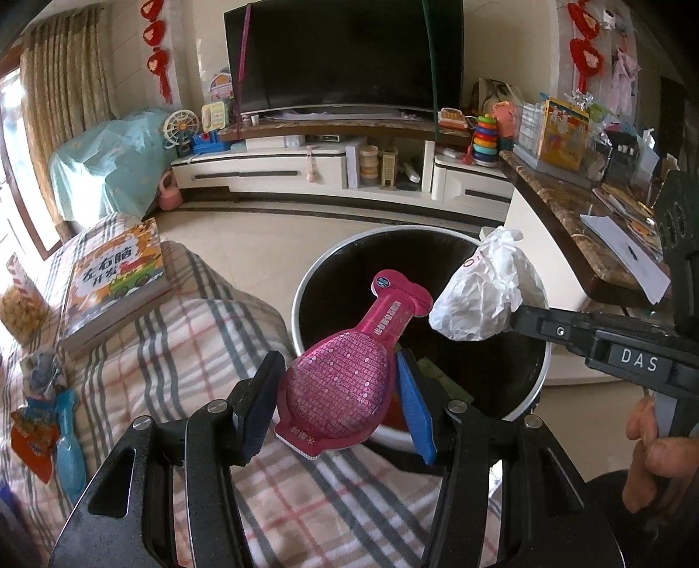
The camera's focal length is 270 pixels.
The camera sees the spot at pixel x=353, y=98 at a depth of 1075 mm.
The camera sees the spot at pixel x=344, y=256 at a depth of 241 mm.
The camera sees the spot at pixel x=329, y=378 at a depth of 104 mm.
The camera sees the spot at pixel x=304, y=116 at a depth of 1146 mm.
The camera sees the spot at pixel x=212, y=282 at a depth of 260 mm.
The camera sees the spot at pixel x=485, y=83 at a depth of 901 mm.
